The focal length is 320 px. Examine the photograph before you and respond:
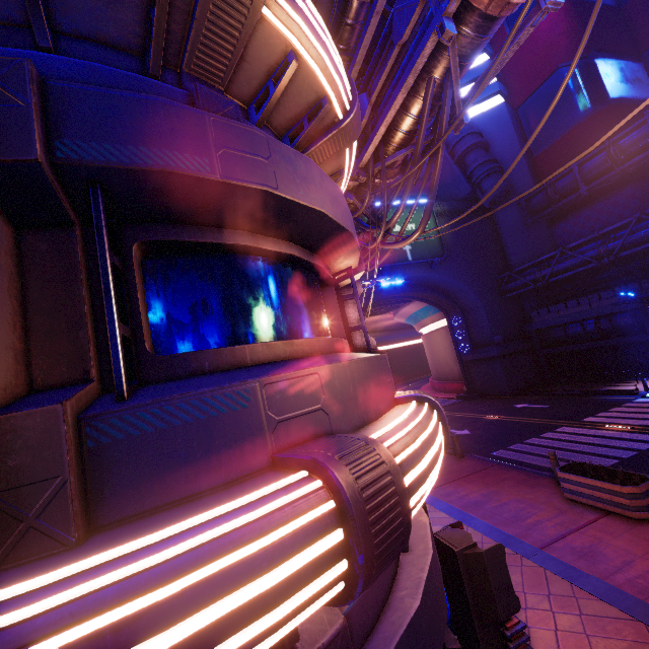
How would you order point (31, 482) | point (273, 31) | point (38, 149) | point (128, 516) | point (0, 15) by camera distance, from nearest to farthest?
point (31, 482) < point (128, 516) < point (38, 149) < point (0, 15) < point (273, 31)

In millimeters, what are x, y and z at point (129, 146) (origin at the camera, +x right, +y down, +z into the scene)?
(-1443, -1315, 2398)

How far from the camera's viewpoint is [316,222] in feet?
12.4

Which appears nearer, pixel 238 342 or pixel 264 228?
pixel 238 342

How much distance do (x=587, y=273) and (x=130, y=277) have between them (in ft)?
103

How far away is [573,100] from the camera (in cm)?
2753

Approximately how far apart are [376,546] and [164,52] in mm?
4345

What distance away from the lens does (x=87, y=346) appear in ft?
7.74

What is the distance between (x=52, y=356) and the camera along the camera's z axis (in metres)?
2.29

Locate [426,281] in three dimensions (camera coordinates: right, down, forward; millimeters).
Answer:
(9702, -4103, 30891)

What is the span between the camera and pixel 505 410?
78.3ft

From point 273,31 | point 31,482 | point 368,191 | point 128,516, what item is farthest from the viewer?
point 368,191

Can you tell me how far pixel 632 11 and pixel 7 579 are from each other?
49.0m

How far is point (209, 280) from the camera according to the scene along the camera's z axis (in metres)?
3.24

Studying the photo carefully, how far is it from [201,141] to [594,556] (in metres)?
10.8

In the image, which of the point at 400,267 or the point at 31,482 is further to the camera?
the point at 400,267

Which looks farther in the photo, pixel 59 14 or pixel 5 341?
pixel 59 14

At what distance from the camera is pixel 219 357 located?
2879 mm

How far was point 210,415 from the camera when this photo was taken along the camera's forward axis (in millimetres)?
2207

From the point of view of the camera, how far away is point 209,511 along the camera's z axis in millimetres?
1690

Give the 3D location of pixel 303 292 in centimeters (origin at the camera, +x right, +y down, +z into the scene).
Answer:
(-27, -42, 425)

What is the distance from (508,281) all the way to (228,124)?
1326 inches

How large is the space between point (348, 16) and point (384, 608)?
12143 mm
